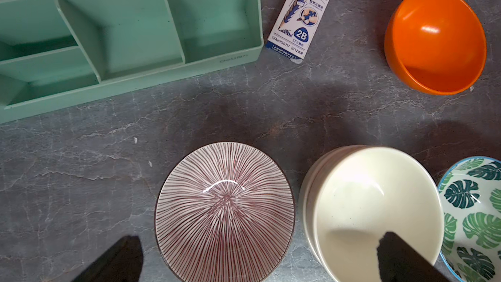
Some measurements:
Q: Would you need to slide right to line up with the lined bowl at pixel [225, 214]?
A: No.
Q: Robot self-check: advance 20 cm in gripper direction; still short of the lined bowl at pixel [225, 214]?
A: No.
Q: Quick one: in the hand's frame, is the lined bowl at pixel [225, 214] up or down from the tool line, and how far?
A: Down 11.1 cm.
